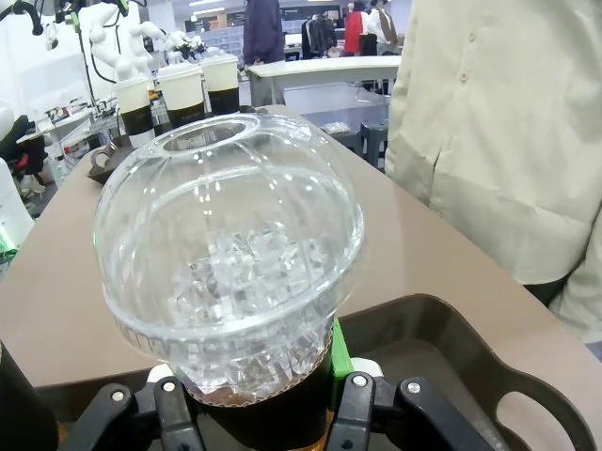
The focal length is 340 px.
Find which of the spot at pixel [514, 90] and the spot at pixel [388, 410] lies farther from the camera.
spot at pixel [514, 90]
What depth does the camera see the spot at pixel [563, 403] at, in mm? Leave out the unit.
137
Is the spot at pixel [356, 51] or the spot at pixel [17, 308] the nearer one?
spot at pixel [17, 308]
